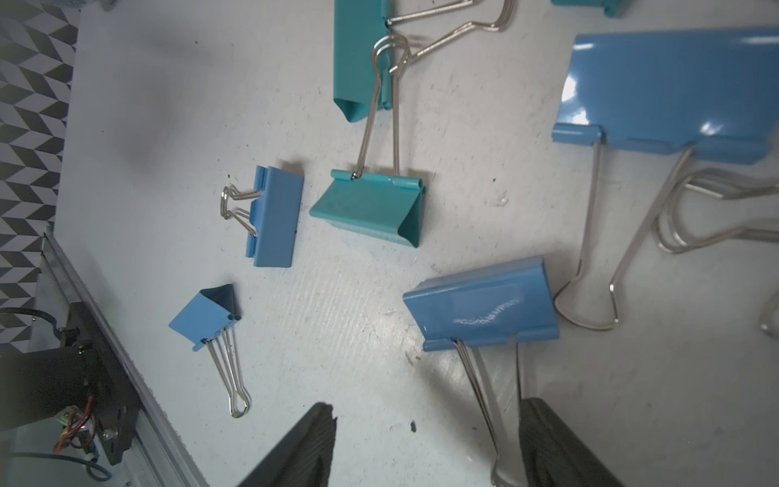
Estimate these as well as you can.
My fingers vs the blue binder clip at (x=209, y=315): how far apart, left to right?
Left: 13.2cm.
I need the approach-axis distance from the fingertips to the blue binder clip at (x=209, y=315).
7.6cm.
